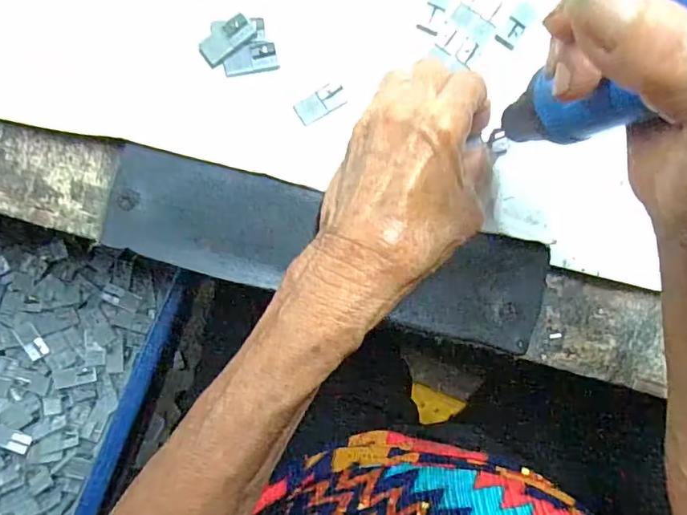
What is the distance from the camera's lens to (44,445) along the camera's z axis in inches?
15.21

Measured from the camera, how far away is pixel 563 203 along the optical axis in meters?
0.27

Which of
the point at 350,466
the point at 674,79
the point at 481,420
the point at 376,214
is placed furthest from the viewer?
the point at 481,420

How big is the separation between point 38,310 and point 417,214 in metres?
0.32

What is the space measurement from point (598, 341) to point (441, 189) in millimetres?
138

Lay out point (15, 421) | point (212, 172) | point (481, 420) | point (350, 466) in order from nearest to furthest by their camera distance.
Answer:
1. point (212, 172)
2. point (350, 466)
3. point (15, 421)
4. point (481, 420)

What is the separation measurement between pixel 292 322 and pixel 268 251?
47 mm

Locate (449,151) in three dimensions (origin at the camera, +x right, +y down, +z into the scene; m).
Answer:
(0.042, -0.042, 0.200)

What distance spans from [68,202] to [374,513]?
0.21m

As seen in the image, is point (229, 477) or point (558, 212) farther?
point (558, 212)

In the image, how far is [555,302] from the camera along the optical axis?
0.27 m

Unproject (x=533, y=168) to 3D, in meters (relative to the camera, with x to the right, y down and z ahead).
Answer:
(0.103, -0.048, 0.273)

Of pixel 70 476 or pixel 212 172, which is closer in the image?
pixel 212 172

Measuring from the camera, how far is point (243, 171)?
249mm

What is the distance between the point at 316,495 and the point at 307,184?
15.9 centimetres

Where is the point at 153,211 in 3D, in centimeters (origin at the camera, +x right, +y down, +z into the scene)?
(-8.8, -2.1, 24.2)

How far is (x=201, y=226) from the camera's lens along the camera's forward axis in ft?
0.80

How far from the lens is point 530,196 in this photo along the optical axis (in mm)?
270

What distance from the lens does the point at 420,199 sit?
20.2 centimetres

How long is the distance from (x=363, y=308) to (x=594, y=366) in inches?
5.76

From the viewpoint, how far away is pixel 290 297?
8.54 inches

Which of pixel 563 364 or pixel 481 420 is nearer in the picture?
pixel 563 364

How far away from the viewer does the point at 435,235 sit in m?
0.21
